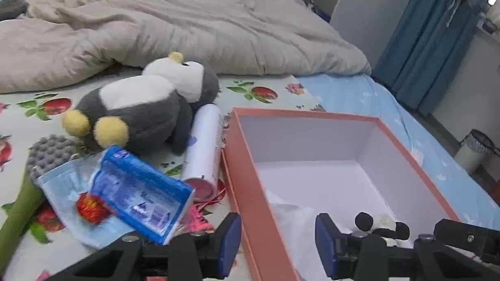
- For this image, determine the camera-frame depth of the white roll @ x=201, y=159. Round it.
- The depth is 0.46 m.
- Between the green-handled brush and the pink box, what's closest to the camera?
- Should be the green-handled brush.
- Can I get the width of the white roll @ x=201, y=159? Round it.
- I'd say 0.05 m.
